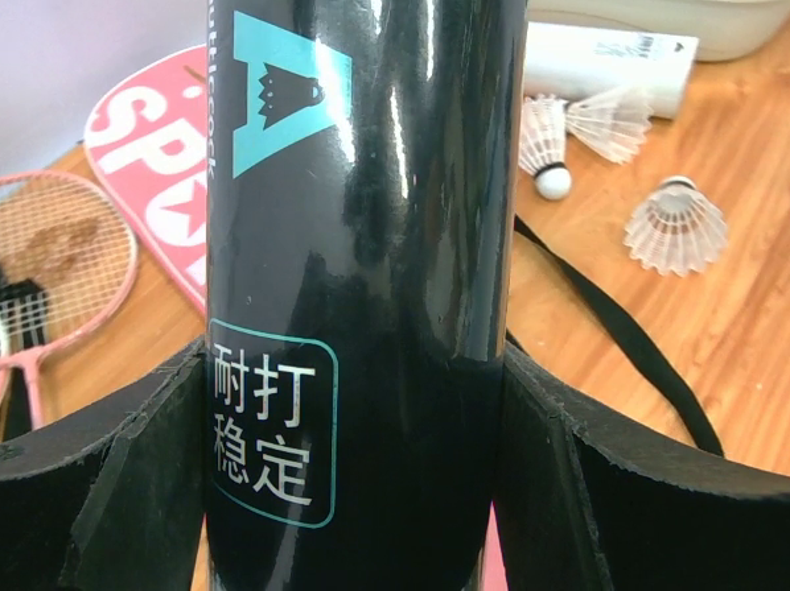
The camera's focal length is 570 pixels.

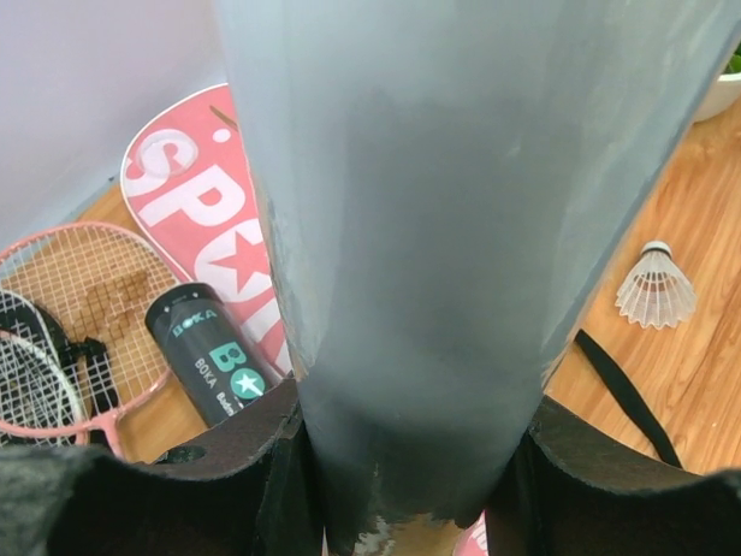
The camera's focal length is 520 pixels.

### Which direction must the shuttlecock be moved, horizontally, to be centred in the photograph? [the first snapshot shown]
left

